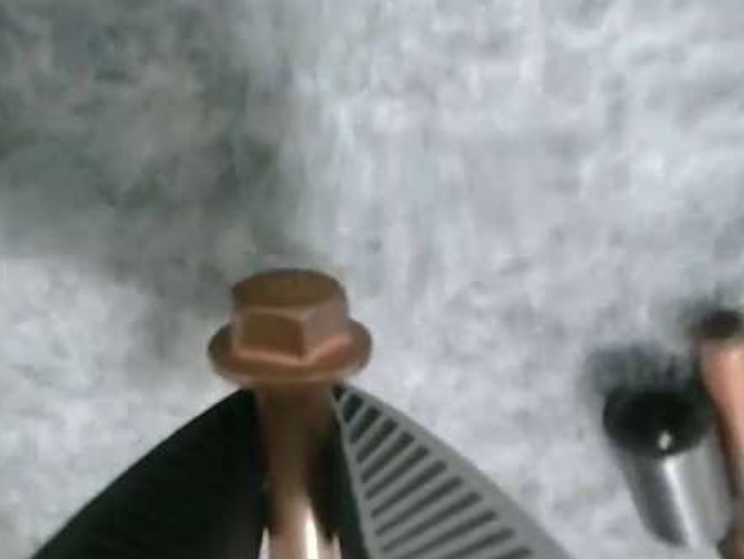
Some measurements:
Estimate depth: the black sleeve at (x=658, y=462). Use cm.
12.7 centimetres.
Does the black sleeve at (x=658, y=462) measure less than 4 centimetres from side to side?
Yes.
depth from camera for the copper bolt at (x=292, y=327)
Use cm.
10.0 centimetres.
